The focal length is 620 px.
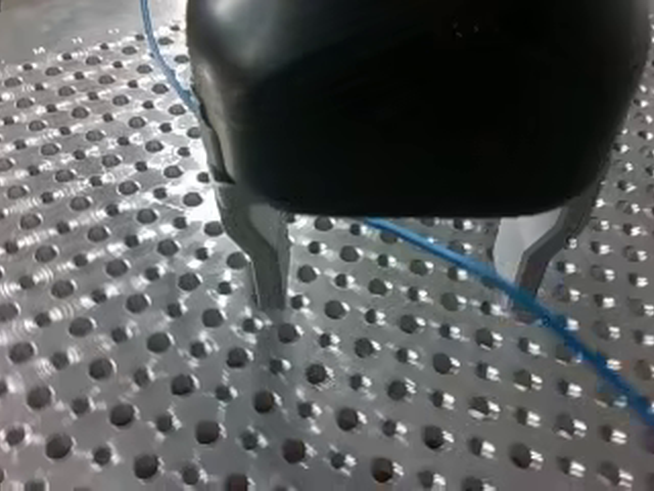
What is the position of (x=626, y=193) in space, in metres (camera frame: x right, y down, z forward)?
(0.135, -0.024, 0.277)

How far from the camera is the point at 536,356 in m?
0.219

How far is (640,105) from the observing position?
1.071ft

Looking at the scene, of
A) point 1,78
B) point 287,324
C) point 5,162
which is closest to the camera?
point 287,324

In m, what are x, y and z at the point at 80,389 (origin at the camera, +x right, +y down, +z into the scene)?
(-0.081, 0.047, 0.206)

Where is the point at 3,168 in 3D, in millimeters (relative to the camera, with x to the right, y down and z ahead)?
(-141, -33, 279)

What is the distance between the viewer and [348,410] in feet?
0.667

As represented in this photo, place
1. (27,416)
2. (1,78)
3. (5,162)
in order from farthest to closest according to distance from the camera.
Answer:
(1,78), (5,162), (27,416)

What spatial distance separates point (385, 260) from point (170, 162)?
108mm

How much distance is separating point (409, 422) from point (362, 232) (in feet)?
0.279

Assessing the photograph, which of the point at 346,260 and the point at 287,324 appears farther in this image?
the point at 346,260

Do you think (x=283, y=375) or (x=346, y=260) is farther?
(x=346, y=260)

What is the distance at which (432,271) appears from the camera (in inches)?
9.60

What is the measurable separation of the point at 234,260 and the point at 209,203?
0.035 meters

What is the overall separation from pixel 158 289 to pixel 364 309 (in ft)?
0.254

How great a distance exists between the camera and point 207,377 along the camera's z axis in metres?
0.210

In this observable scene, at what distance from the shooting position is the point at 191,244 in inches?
9.83

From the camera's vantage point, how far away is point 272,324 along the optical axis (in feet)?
0.738

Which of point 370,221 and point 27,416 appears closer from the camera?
point 27,416

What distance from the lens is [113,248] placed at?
0.247 m

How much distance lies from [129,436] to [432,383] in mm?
100

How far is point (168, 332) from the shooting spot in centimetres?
22.2

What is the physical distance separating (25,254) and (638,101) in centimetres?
30.3
